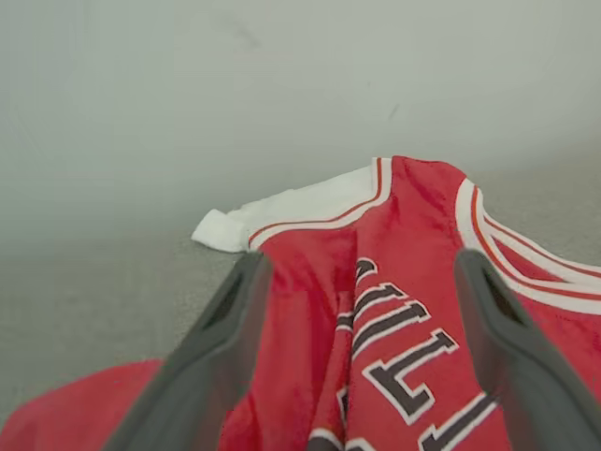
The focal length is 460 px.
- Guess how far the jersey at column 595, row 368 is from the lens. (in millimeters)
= 211
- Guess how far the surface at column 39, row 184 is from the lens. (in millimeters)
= 451
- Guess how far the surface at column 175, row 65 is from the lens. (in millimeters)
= 418
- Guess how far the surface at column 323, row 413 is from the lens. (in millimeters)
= 193
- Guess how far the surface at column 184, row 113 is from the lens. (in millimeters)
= 446
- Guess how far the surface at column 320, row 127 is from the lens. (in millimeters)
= 490
